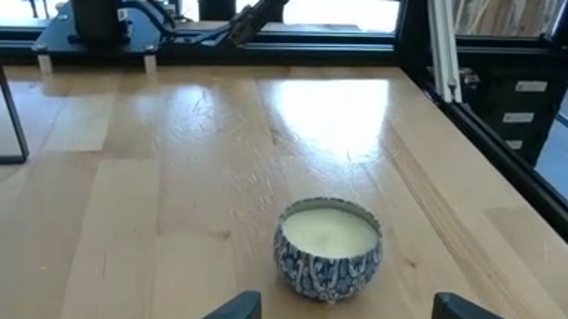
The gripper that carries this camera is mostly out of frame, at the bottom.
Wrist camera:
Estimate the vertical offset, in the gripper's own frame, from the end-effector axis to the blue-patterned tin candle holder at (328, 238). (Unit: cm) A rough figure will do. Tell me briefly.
Go 4 centimeters down.
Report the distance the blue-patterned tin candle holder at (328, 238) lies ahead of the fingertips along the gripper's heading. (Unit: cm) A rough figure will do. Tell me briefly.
Estimated 16 centimeters.
